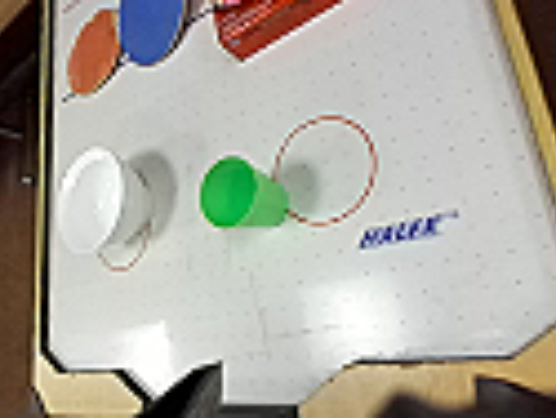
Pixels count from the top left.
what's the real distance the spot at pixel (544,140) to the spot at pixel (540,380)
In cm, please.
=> ~19 centimeters
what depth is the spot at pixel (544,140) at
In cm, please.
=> ~32 centimeters
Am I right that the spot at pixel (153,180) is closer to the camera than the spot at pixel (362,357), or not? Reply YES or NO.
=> NO
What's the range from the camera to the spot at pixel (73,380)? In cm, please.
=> ~61 centimeters
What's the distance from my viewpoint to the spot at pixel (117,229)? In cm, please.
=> ~52 centimeters
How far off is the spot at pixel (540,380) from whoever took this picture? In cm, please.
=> ~30 centimeters
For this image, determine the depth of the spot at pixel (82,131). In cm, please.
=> ~73 centimeters
